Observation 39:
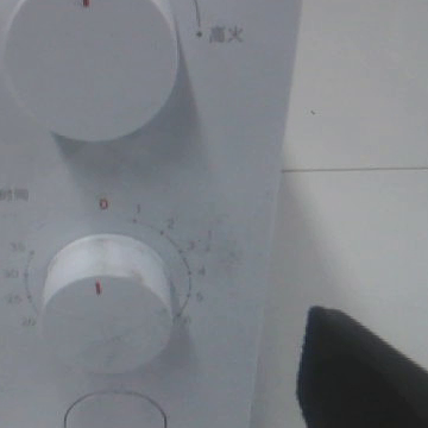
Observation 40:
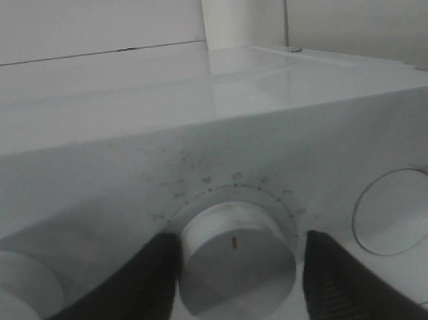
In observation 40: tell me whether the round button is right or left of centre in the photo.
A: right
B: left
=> A
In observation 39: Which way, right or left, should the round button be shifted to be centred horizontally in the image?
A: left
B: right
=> B
